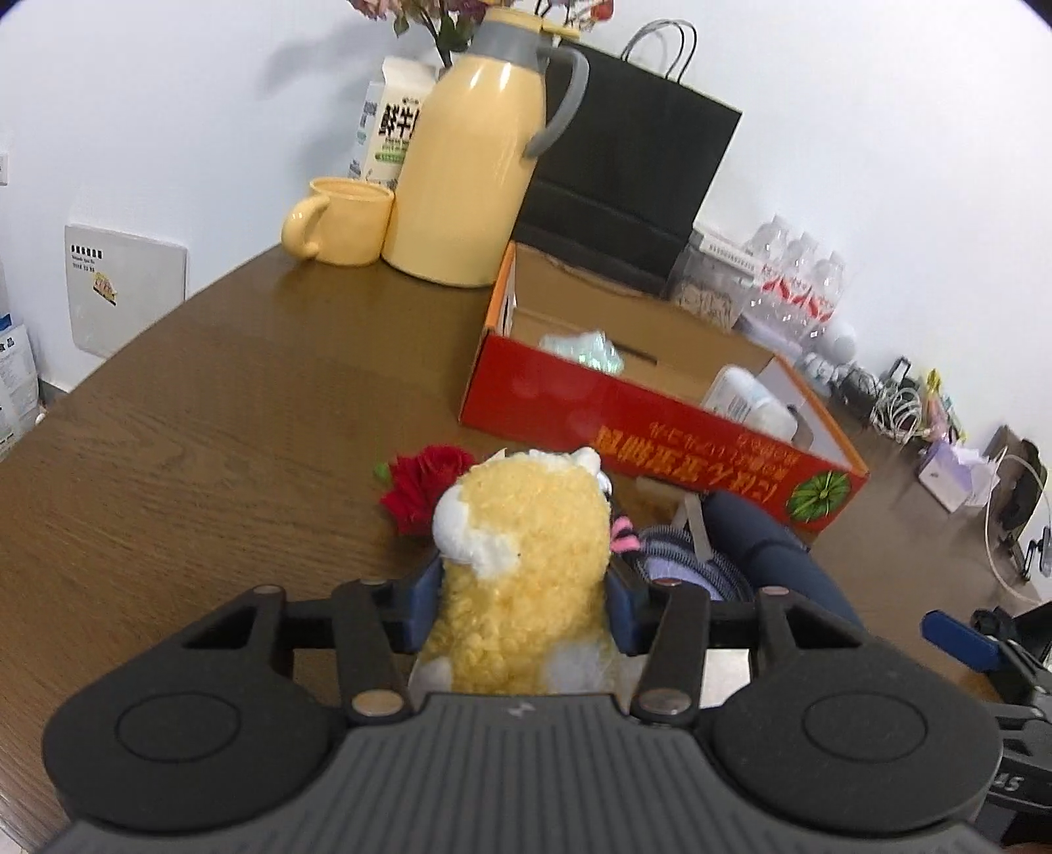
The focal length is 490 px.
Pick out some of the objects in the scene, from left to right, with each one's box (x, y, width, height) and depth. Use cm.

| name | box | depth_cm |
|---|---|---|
| yellow mug | [281, 177, 113, 89] | 44.0 |
| milk carton | [348, 56, 89, 135] | 46.5 |
| red flower | [381, 445, 94, 90] | 23.1 |
| yellow thermos jug | [383, 7, 205, 280] | 41.4 |
| red cardboard box | [460, 244, 409, 287] | 30.8 |
| black paper bag | [514, 45, 227, 249] | 57.5 |
| clear plastic container | [663, 230, 95, 99] | 60.8 |
| white plastic bottle | [701, 365, 97, 77] | 40.1 |
| dark blue cloth | [703, 491, 160, 136] | 24.3 |
| clear plastic container | [734, 313, 69, 50] | 64.5 |
| clear water bottle | [743, 215, 47, 108] | 66.4 |
| clear water bottle | [761, 233, 56, 108] | 68.5 |
| clear water bottle | [807, 252, 38, 76] | 67.7 |

